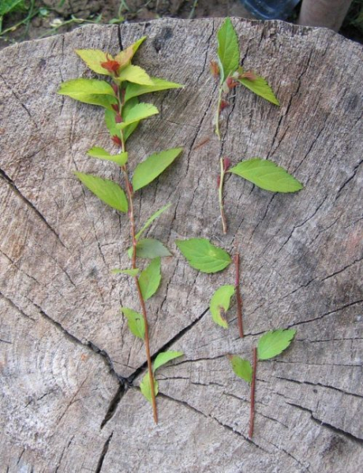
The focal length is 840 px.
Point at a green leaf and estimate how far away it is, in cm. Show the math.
Pixel: (267, 176)
Endpoints: (235, 165), (301, 188)
Size in the image = sqrt((301 - 235)^2 + (188 - 165)^2) = 70 px
True size: about 4.0 cm
Depth = focal length * true size / size in the image = 840 * 4.0 / 70 = 48.0 cm
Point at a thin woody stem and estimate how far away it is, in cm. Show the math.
Pixel: (134, 265)
Endpoints: (117, 92), (155, 421)
Size in the image = sqrt((155 - 117)^2 + (421 - 92)^2) = 331 px
True size: about 19.3 cm
Depth = focal length * true size / size in the image = 840 * 19.3 / 331 = 49.0 cm
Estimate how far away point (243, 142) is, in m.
0.489
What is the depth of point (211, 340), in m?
0.485
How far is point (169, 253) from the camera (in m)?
0.488
